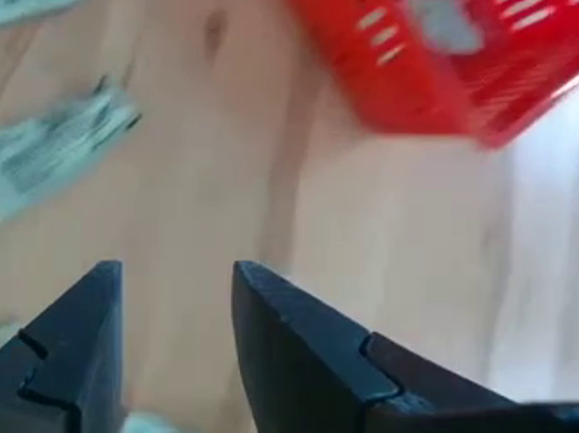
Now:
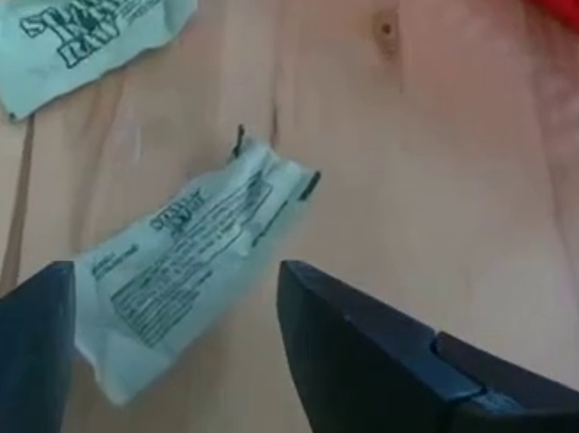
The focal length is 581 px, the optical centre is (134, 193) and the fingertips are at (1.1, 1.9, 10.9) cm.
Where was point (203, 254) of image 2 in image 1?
[60, 149]
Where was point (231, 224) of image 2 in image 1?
[82, 135]
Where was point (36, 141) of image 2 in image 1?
out of view
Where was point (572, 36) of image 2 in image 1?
[325, 63]
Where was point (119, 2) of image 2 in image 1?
out of view
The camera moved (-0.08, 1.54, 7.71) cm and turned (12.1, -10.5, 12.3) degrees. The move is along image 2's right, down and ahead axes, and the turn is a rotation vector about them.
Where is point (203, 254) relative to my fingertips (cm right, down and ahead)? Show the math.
In image 1: (60, 149)
Lens distortion: small
Corrected for the turn = (60, 149) rotated by (-12.1, 10.5, -12.3) degrees = (172, 277)
Disparity in x = 172 − 203 = -31 px
Pixels from centre = 172 − 134 = 38 px
Depth = (focal length × move right − pixels from centre × move ahead) ÷ disparity = (581 × (-0.08) − 38 × 7.71) ÷ (-31) = (-46.48 − 292.98) ÷ (-31) = -339.46 ÷ (-31) = 11.0 cm
Right of the camera = (x − centre x) × depth ÷ focal length = (203 − 134) × 11.0 ÷ 581 = 1.3 cm
Down from the camera = (y − centre y) × depth ÷ focal length = (254 − 193) × 11.0 ÷ 581 = 1.2 cm
From the fingertips = (right, down, depth) − fingertips = (1.3, 1.2, 11.0) − (1.1, 1.9, 10.9) = (0.2, -0.7, 0.1) cm
Between the fingers? yes
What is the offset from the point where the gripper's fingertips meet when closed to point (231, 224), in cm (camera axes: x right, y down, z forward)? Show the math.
In image 1: (82, 135)
Lens distortion: small
Corrected for the turn = (82, 135) rotated by (-12.1, 10.5, -12.3) degrees = (190, 259)
Disparity in x = 190 − 231 = -41 px
Pixels from centre = 190 − 134 = 56 px
Depth = (focal length × move right − pixels from centre × move ahead) ÷ disparity = (581 × (-0.08) − 56 × 7.71) ÷ (-41) = (-46.48 − 431.76) ÷ (-41) = -478.24 ÷ (-41) = 11.7 cm
Right of the camera = (x − centre x) × depth ÷ focal length = (231 − 134) × 11.7 ÷ 581 = 2.0 cm
Down from the camera = (y − centre y) × depth ÷ focal length = (224 − 193) × 11.7 ÷ 581 = 0.6 cm
From the fingertips = (right, down, depth) − fingertips = (2.0, 0.6, 11.7) − (1.1, 1.9, 10.9) = (0.9, -1.3, 0.8) cm
Between the fingers? maybe
